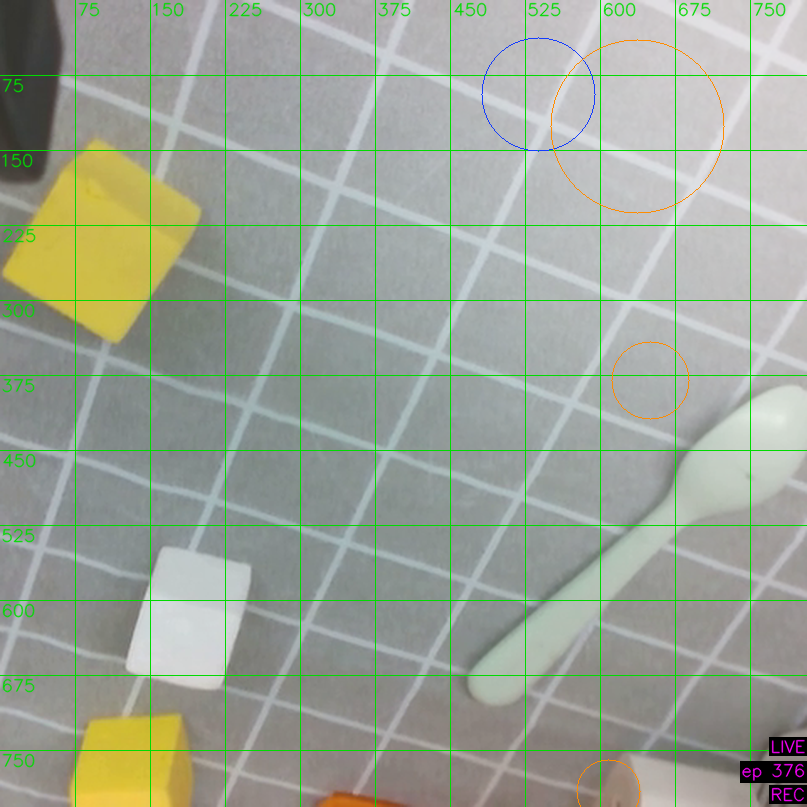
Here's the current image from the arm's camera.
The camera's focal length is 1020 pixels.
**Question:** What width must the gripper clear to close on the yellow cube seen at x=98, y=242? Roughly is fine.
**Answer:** Approximately 3 cm.

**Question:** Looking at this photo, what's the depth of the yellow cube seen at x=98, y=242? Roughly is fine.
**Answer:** Maybe 26 cm.

